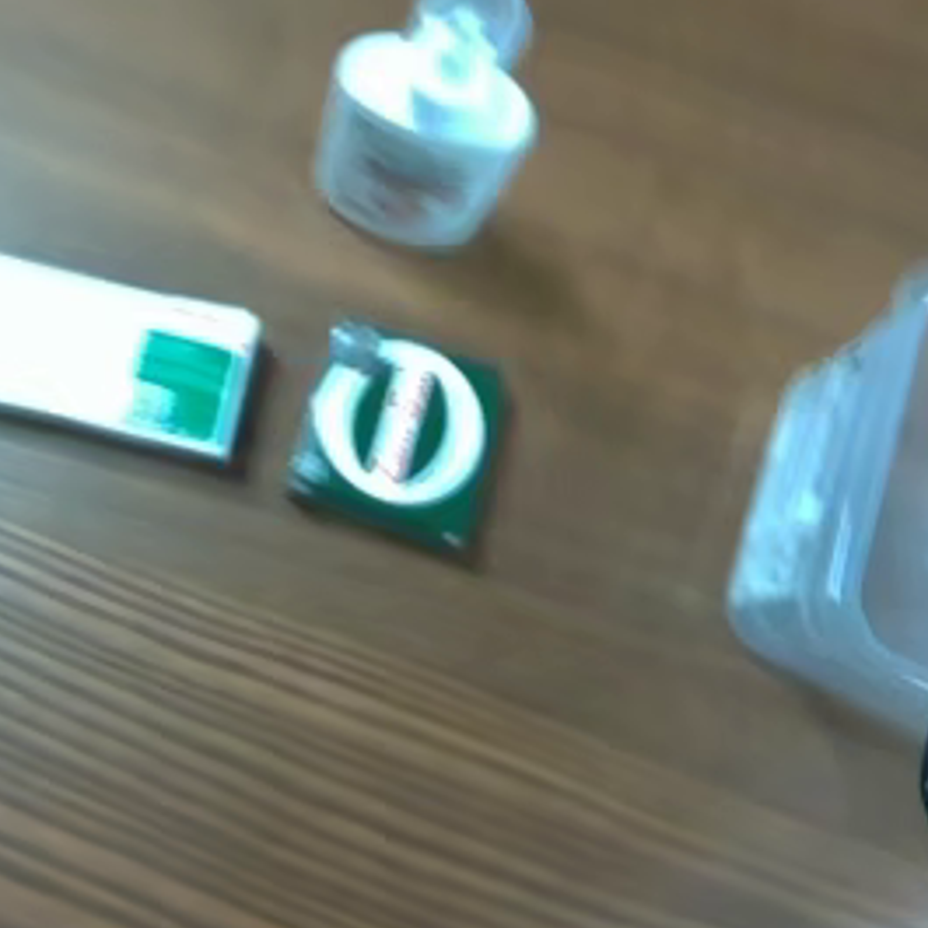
Depth reading at the small green Zam-Buk box near x=411, y=404? -> 393 millimeters
In this image, is the small green Zam-Buk box near x=411, y=404 narrower than 30 millimeters? Yes or no? -> no
